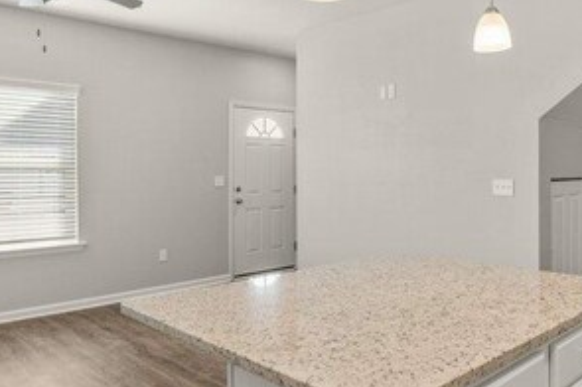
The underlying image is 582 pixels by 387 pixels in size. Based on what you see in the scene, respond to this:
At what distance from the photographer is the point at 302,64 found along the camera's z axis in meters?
5.32

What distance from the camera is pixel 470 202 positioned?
387 centimetres

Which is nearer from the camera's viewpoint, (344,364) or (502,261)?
(344,364)

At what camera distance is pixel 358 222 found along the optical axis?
473 centimetres

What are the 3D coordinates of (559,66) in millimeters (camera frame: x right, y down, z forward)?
(1750, -826, 3351)

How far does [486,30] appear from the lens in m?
2.10

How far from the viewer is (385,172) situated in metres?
4.48

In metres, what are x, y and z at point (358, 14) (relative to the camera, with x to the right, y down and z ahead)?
(0.60, -1.55, 4.67)

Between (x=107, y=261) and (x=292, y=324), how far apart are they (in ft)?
14.5

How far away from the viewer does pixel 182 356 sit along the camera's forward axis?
398 cm

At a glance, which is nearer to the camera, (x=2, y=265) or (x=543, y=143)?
(x=543, y=143)

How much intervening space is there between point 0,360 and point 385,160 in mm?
3116

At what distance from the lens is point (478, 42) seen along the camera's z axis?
84.0 inches

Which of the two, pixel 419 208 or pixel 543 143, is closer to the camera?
pixel 543 143

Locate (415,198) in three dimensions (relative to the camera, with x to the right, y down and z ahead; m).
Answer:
(1.00, 0.04, 4.24)

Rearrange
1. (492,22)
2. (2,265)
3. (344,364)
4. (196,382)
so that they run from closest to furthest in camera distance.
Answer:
(344,364) → (492,22) → (196,382) → (2,265)

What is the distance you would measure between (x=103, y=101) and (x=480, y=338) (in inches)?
191

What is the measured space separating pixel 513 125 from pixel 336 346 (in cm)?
282

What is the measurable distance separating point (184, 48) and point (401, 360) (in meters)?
5.28

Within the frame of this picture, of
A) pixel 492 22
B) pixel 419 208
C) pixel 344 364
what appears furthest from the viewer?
pixel 419 208

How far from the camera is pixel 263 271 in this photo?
6701mm

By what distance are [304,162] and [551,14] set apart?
2.60m

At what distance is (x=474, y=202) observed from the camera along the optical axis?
12.6 feet
